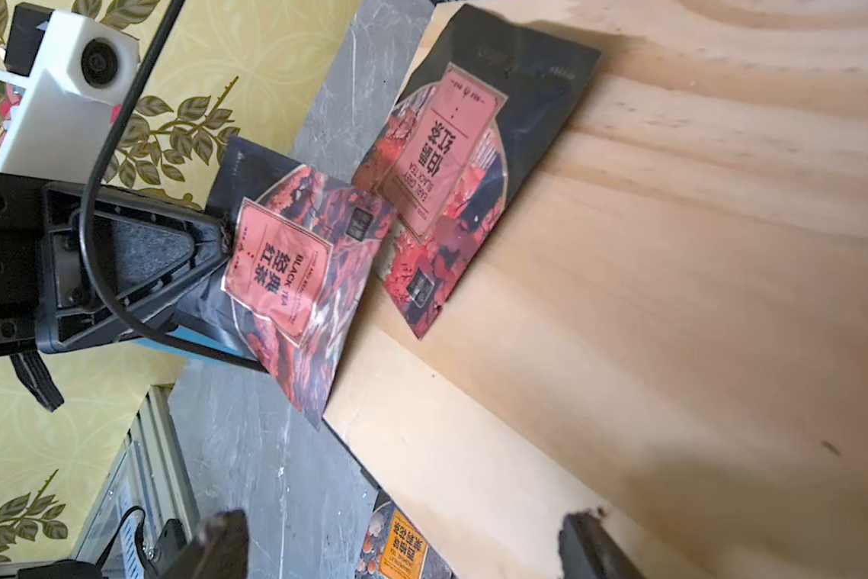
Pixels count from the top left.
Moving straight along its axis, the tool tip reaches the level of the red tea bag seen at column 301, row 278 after 9.0 cm.
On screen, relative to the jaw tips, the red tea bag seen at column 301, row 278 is higher.
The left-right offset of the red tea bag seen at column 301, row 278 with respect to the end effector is 3.2 cm left.
